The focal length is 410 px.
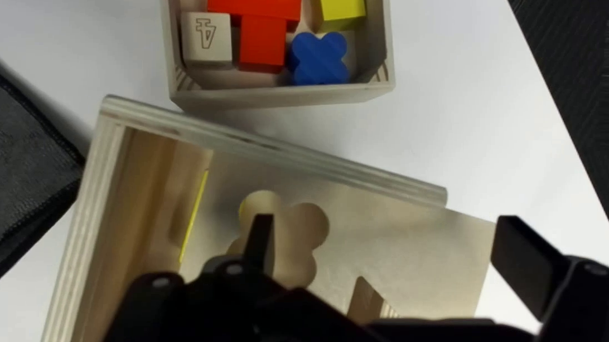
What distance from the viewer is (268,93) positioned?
236 millimetres

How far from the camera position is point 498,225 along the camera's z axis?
6.08 inches

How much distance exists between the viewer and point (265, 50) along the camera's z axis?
0.263 meters

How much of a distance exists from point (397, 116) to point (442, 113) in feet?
0.119

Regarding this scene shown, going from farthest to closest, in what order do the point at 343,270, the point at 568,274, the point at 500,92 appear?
the point at 500,92 → the point at 343,270 → the point at 568,274

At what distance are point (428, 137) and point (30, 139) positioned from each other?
10.72 inches

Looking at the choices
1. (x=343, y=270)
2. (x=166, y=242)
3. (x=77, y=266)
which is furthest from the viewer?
(x=166, y=242)

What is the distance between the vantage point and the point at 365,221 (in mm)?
177

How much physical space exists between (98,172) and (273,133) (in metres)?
0.155

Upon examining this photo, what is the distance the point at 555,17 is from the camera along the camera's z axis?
1138mm

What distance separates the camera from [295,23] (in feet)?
0.889

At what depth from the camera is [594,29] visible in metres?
1.154

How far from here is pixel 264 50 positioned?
10.36 inches

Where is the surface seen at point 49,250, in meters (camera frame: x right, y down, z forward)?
(-0.171, 0.053, 0.274)

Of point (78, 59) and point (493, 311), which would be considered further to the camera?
point (493, 311)

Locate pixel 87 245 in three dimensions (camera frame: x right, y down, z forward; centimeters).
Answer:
(-8.2, 2.8, 15.5)

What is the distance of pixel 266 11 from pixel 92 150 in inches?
6.05

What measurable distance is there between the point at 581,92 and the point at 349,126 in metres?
1.148

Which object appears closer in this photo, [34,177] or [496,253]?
[496,253]

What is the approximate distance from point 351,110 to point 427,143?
0.065m

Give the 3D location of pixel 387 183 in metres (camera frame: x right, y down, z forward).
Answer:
(0.033, 0.005, 0.164)

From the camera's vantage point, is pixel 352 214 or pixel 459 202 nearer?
pixel 352 214

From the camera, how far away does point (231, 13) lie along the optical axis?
10.22 inches
